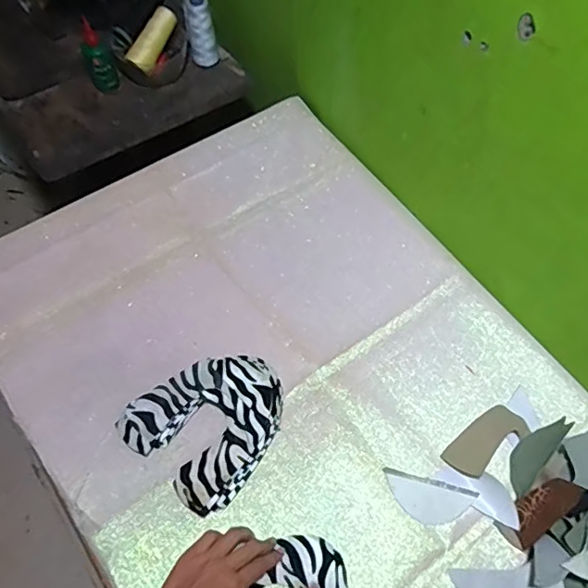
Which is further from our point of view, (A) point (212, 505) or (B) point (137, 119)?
(B) point (137, 119)

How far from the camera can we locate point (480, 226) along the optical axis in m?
0.717

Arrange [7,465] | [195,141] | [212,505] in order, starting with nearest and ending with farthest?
[212,505]
[195,141]
[7,465]

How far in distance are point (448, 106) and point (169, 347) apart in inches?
18.57

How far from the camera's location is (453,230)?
2.520 feet

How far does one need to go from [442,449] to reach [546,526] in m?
0.141

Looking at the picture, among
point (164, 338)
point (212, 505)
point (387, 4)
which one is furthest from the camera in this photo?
point (164, 338)

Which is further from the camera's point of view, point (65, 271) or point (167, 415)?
point (65, 271)

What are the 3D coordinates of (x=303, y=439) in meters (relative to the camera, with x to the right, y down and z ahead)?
(0.012, 0.181, 0.653)

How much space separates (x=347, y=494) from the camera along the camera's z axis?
2.023 ft

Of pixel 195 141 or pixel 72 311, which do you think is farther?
pixel 195 141

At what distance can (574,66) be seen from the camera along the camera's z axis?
1.589 feet

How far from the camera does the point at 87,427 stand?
663 mm

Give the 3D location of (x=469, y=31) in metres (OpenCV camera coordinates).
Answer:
(0.184, -0.275, 0.567)

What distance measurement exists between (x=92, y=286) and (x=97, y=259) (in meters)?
0.042

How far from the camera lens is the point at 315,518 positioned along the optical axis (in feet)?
1.984

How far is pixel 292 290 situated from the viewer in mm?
763

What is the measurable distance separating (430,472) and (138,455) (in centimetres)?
35.4

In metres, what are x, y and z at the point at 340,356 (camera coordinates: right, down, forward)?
(0.062, 0.084, 0.704)

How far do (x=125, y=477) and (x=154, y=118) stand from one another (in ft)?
2.039

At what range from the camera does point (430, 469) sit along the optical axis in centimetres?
63.0

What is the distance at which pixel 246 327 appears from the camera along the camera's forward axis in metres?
0.730

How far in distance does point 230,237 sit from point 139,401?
0.280 meters
